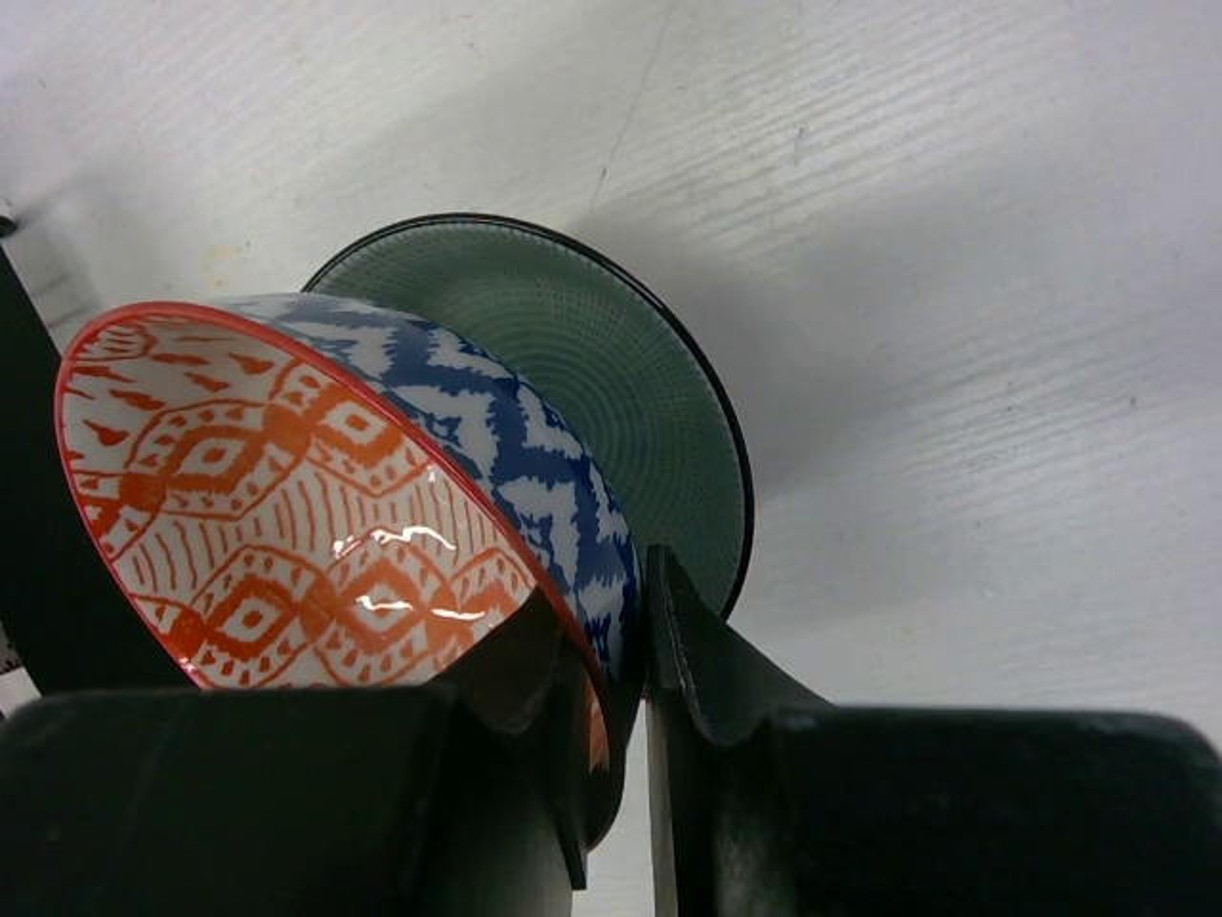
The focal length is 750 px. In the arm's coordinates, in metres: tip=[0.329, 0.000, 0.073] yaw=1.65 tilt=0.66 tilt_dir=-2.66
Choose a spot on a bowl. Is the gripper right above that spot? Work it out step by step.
Bowl: pixel (319, 491)
Going straight down, the gripper lands at: (686, 478)
Error right in the image ≈ -0.066 m
Error up in the image ≈ 0.009 m
Image right, in the arm's axes = (cos(yaw), sin(yaw)) = (cos(1.65), sin(1.65)) = (-0.079, 0.997)
Image up, in the arm's axes = (-sin(yaw), cos(yaw)) = (-0.997, -0.079)
Move = error right · image right + error up · image up = -0.066 · (-0.079, 0.997) + 0.009 · (-0.997, -0.079) = (-0.004, -0.067) m
Goal = tip + move = (0.329, 0.000) + (-0.004, -0.067) = (0.325, -0.067) m
Distance to move = √((-0.004)² + (-0.067)²) = 0.067 m
Lined up (within 0.02 m)? 0.067 ≥ 0.02, so no
